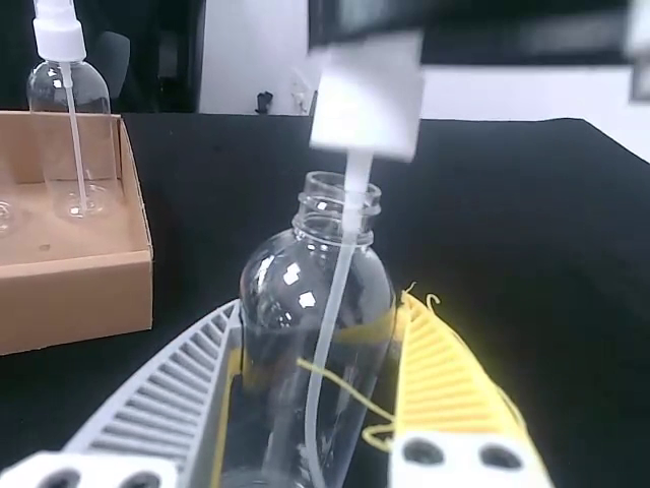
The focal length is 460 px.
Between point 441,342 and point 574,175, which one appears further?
point 574,175

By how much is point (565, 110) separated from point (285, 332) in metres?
0.831

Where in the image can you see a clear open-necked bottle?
[306, 325]

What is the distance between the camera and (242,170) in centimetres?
41.2

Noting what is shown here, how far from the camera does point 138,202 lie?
0.266 m

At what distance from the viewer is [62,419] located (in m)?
0.212

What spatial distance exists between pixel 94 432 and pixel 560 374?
29.2 cm

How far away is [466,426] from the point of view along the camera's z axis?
89mm

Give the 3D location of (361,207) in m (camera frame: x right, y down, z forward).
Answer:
(0.011, -0.007, 0.109)

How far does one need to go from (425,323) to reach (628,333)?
0.299 metres

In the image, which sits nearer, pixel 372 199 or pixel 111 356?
pixel 372 199

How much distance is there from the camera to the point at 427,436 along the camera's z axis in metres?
0.083

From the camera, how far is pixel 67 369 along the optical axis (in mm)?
231

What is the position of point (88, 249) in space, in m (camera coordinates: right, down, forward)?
(-0.138, 0.007, 0.287)

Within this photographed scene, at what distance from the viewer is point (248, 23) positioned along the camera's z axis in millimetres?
1761

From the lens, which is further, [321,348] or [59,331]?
[59,331]

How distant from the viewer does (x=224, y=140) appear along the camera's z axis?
1.465 ft

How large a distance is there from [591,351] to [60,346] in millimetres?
330
